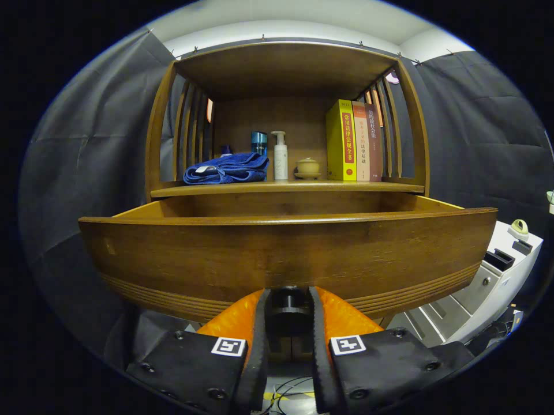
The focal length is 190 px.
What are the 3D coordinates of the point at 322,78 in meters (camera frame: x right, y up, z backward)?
(0.127, 0.450, -0.429)

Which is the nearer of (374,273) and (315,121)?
(374,273)

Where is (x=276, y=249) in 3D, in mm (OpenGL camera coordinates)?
(-1, -35, -132)

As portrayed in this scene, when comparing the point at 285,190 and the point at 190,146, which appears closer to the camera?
the point at 285,190

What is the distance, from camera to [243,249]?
133 mm

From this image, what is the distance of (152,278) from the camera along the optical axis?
14.5 centimetres

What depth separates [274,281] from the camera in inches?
5.44

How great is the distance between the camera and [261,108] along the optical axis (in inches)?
23.17

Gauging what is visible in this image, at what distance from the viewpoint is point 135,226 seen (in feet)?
0.437

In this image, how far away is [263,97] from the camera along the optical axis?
57.9 cm

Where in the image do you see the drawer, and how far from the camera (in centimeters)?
(285,253), 13.2 centimeters

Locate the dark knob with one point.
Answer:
(288, 301)

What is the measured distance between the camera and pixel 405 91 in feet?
0.839

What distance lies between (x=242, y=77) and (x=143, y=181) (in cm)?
76.5

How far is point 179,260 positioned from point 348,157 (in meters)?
0.458

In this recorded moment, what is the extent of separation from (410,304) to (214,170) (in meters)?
0.429

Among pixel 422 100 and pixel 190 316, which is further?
pixel 422 100

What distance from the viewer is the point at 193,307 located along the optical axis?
0.486 feet

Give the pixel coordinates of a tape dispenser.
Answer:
[520,227]

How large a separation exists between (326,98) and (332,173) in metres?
0.342
